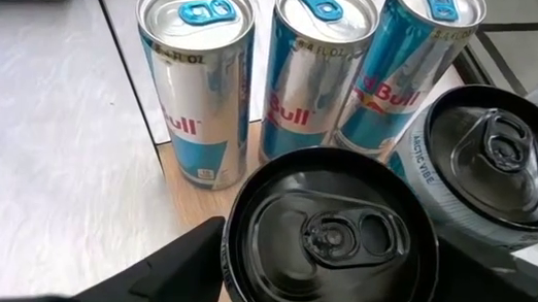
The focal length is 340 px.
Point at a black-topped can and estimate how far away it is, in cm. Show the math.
Location: (331, 242)
Edge pixels: (229, 220), (432, 293)
Apparent span = √((432 - 229)² + (293 - 220)²) = 216 px
True span ≈ 5.5 cm
Depth = focal length × true span / apparent span = 340 × 5.5 / 216 = 8.7 cm
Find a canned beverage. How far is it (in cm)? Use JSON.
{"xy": [196, 29], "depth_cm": 14.6}
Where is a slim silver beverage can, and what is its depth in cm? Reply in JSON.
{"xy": [429, 24], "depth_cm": 17.0}
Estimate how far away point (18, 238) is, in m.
0.264
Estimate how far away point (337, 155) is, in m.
0.100
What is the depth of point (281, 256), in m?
0.089
